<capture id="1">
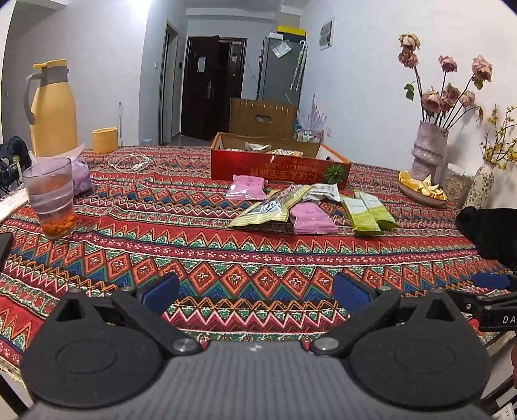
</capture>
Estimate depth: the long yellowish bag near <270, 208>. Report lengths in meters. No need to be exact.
0.36 meters
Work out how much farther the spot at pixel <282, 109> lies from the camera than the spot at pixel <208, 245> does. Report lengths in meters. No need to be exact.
1.03 meters
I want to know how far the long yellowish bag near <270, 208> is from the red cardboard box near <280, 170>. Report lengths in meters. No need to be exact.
0.20 meters
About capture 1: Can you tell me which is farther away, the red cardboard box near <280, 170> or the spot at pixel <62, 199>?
the red cardboard box near <280, 170>
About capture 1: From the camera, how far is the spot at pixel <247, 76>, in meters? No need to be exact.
4.26 meters
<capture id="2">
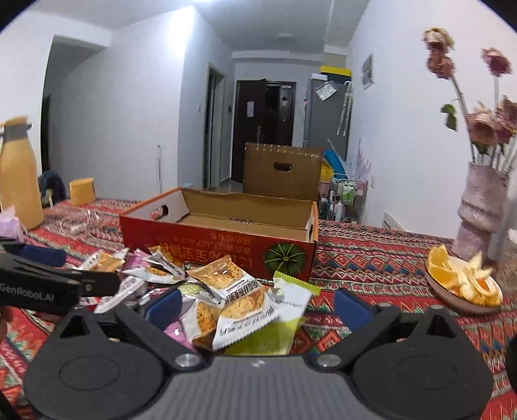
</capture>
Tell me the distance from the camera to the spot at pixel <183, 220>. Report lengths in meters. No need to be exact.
0.55 meters
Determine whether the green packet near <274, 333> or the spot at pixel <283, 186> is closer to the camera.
the green packet near <274, 333>
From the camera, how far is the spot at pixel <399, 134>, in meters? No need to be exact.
1.21 meters
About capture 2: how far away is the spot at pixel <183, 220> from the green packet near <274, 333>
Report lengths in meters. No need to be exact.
0.42 meters
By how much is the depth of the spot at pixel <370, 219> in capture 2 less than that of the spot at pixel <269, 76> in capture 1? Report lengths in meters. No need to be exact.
1.12 meters
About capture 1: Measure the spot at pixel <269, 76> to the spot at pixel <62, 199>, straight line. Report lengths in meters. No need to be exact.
3.18 meters
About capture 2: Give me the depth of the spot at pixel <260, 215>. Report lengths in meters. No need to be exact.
0.54 meters
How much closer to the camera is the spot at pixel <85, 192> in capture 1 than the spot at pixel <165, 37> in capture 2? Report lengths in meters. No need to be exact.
1.66 meters
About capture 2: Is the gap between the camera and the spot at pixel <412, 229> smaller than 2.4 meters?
yes
